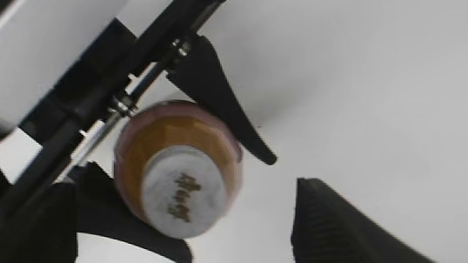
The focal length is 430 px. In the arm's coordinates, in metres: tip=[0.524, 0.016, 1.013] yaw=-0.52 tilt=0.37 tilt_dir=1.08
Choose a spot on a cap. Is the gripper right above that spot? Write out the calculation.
Cap: at (181, 192)
Where the gripper would land: (186, 195)
Gap right in the picture ~ -0.001 m
Gap up in the picture ~ 0.000 m
Picture right, in the arm's axes = (cos(yaw), sin(yaw)) = (cos(-0.52), sin(-0.52)) = (0.868, -0.497)
Picture up, in the arm's axes = (-sin(yaw), cos(yaw)) = (0.497, 0.868)
Move = gap right * picture right + gap up * picture up = -0.001 * (0.868, -0.497) + 0.000 * (0.497, 0.868) = (-0.001, 0.000) m
Goal = tip + move = (0.524, 0.016) + (-0.001, 0.000) = (0.523, 0.016) m
Length of the move = sqrt((-0.001)**2 + 0.000**2) = 0.001 m
Lined up (within 0.02 m)? 0.001 < 0.02, so yes
